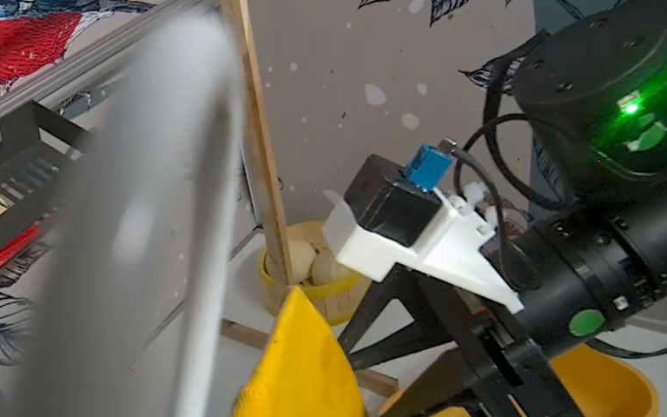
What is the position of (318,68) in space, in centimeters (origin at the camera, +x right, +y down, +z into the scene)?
(-3.2, -20.0, 94.4)

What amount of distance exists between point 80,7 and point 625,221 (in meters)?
0.669

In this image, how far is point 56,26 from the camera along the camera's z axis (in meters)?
0.705

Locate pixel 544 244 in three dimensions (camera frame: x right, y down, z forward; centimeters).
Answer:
(9.6, 1.7, 33.7)

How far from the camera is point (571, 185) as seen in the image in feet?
1.067

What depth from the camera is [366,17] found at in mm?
868

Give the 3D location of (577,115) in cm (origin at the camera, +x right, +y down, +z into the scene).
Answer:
(9.4, -3.6, 29.3)

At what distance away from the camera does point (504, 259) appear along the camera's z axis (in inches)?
13.14

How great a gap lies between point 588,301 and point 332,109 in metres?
0.686

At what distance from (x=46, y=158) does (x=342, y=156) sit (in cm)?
50.7

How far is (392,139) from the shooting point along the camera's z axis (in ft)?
3.132

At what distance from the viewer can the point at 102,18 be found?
30.33 inches

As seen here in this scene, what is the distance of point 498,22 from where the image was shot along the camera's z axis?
0.804m

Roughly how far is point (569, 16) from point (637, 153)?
0.517m

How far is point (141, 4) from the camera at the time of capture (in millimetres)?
825

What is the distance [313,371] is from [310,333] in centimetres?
1.6

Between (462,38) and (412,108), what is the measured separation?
114mm

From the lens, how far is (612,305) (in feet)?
1.065
